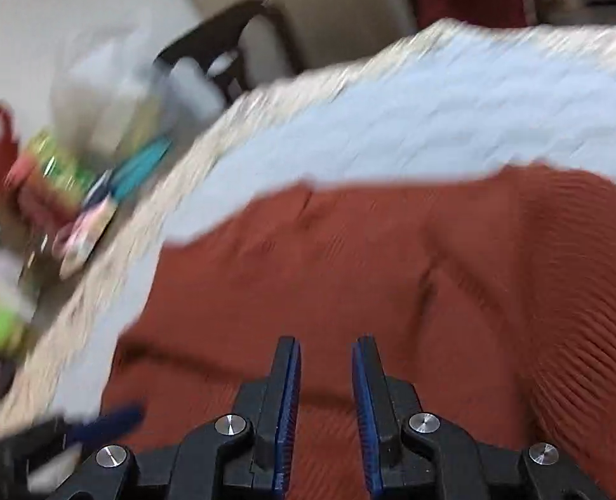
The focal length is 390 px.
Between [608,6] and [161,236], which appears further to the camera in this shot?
[608,6]

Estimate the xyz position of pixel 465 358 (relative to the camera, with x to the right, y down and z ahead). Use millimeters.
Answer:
(69, 48, 157)

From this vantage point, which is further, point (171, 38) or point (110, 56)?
point (171, 38)

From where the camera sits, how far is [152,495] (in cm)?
6.4

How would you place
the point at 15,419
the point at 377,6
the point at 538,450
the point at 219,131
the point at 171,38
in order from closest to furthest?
the point at 538,450, the point at 15,419, the point at 219,131, the point at 377,6, the point at 171,38

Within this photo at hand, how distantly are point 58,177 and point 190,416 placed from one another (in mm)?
797

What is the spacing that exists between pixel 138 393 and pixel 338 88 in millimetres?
412

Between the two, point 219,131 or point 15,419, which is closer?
point 15,419

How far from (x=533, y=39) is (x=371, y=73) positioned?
0.678ft

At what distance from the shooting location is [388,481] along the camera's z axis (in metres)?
0.066

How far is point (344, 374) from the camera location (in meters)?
0.183

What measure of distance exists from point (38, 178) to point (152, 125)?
11.34 inches

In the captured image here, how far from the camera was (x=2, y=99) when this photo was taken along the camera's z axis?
672mm

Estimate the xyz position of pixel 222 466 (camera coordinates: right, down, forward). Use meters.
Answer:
(-0.018, 0.044, 0.069)

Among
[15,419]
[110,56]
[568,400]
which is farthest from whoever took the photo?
[110,56]

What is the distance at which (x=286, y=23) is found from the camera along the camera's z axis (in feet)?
2.337

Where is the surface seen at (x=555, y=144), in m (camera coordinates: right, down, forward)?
(0.171, -0.073, 0.225)

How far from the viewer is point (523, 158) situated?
23.1 centimetres

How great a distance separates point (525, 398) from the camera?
13.0 centimetres

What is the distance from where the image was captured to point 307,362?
0.198 m

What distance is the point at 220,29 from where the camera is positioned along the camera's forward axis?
2.496 ft

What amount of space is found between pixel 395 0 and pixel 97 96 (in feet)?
2.610

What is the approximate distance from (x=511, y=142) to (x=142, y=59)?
819 mm
